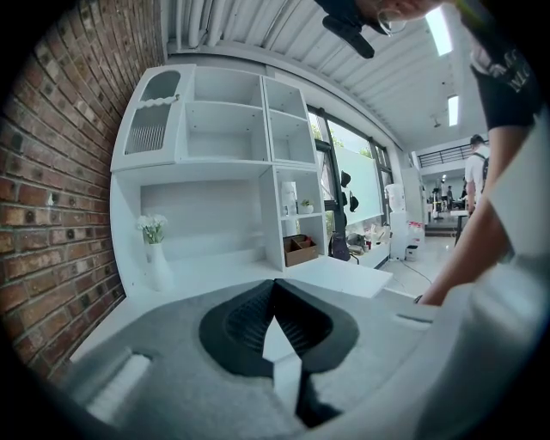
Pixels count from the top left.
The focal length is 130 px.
The shelves at [224, 129] and the surface at [284, 168] are 461 millimetres apart.
The surface at [252, 192] lies at a distance from the surface at [198, 189] of about 331 millimetres.
Between the surface at [385, 144] and the shelves at [224, 129], the object deeper in the scene is the surface at [385, 144].
Between the surface at [284, 168] and the surface at [252, 192], the one lying at greater depth is the surface at [252, 192].
In this image, the surface at [368, 202] is behind the surface at [298, 253] by roughly 1503 millimetres.
The surface at [243, 101] and the surface at [385, 144] sit about 3855 millimetres from each other.
